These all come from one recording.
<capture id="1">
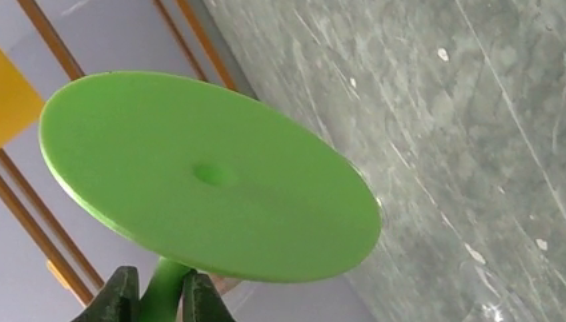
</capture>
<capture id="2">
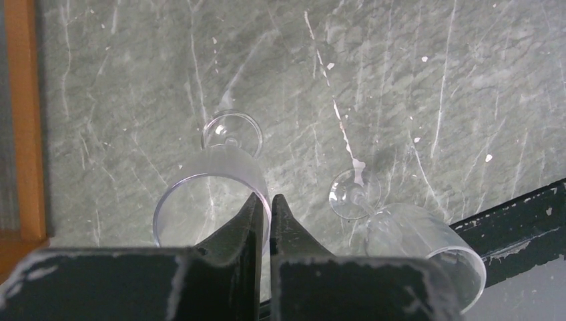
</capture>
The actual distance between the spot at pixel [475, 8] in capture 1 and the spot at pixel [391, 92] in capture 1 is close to 106 mm.
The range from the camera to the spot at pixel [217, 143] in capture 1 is 118 mm.
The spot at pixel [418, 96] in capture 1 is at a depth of 293 mm.
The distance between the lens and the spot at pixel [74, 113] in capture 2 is 304 mm.
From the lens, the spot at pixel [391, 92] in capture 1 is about 319 mm away.
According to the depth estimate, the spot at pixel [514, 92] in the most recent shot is 354 mm from the camera.
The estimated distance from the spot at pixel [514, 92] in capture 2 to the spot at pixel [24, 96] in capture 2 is 543 mm.
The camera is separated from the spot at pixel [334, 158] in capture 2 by 349 mm.
